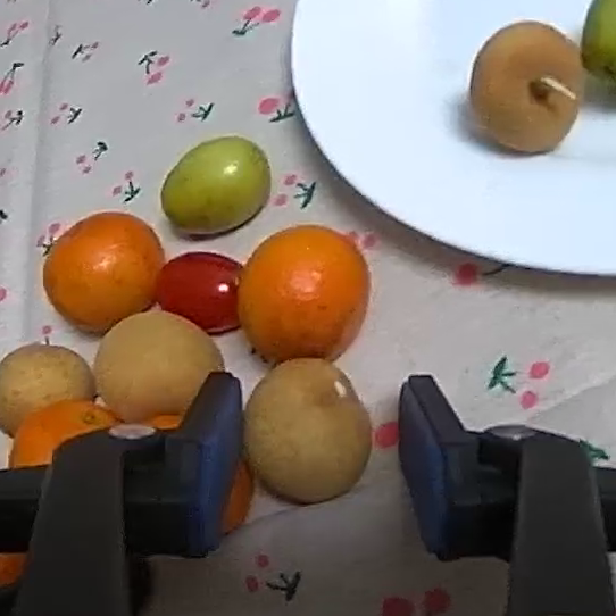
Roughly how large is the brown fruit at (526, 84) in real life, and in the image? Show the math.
True span ~ 2.9 cm
Edges: (517, 152), (535, 21)
Span in pixels = sqrt((535 - 517)**2 + (152 - 21)**2) = 132 px
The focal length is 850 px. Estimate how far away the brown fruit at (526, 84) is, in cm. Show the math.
Depth = focal length * true span / span in pixels = 850 * 2.9 / 132 = 18.7 cm
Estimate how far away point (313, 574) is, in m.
0.162
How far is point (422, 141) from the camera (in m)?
0.203
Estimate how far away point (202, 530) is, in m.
0.096
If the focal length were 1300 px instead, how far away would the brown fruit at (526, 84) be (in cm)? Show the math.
Depth = focal length * true span / span in pixels = 1300 * 2.9 / 132 = 28.6 cm
